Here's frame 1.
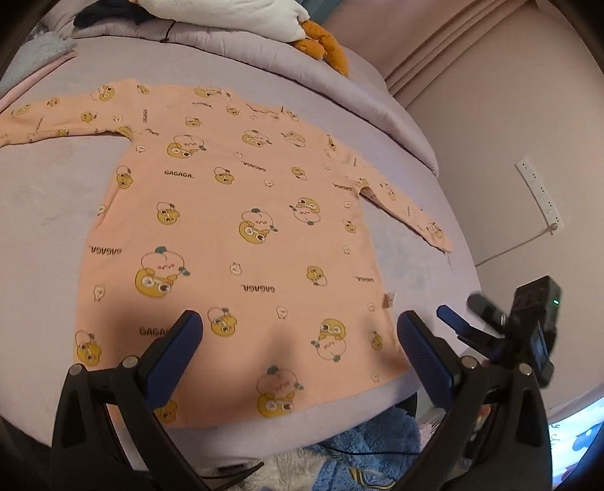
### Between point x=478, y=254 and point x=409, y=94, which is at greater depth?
Point x=409, y=94

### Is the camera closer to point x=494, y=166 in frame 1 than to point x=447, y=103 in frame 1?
Yes

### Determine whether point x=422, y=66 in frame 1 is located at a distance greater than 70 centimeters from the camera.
Yes

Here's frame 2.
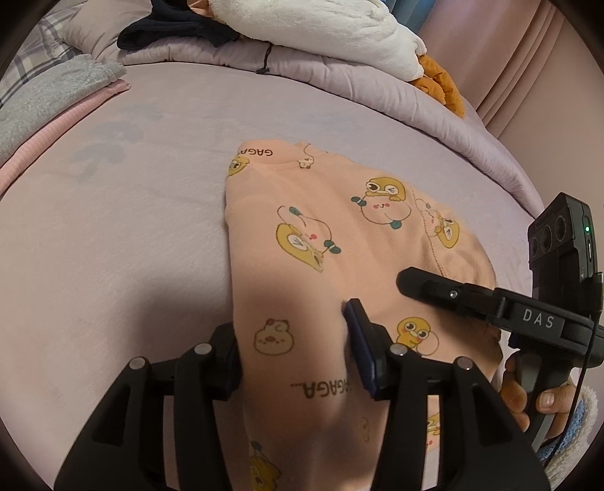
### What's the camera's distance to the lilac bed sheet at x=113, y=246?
About 10.7 centimeters

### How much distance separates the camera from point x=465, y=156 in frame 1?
About 116.4 centimeters

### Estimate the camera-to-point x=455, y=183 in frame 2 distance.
About 31.5 centimeters

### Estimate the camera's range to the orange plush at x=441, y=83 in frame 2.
About 45.2 centimeters

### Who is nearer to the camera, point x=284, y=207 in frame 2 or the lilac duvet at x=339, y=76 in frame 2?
Point x=284, y=207 in frame 2

